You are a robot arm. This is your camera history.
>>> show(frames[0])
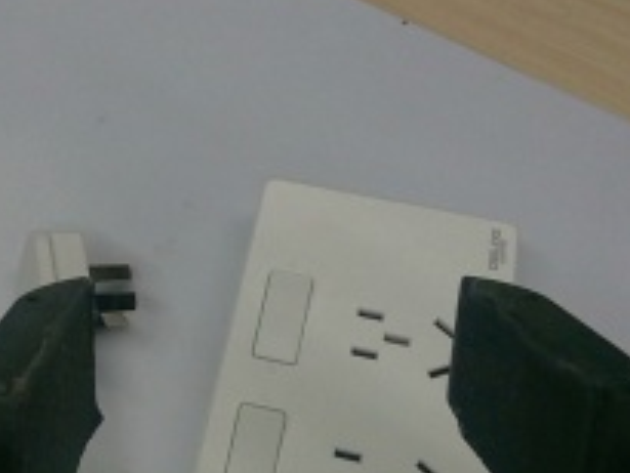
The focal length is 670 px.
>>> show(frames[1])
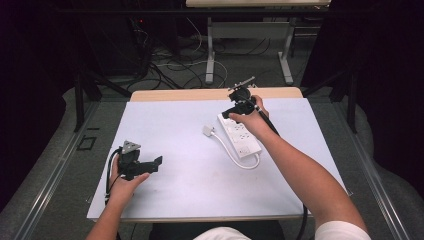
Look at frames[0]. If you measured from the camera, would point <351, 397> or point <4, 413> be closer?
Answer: That would be point <4, 413>.
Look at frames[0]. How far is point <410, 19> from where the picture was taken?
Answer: About 31.0 cm.
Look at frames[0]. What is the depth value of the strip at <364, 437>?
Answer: Estimated at 19.3 cm.
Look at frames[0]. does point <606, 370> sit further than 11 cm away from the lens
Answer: No
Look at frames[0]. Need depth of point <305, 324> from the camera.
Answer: Roughly 20.7 cm from the viewpoint.
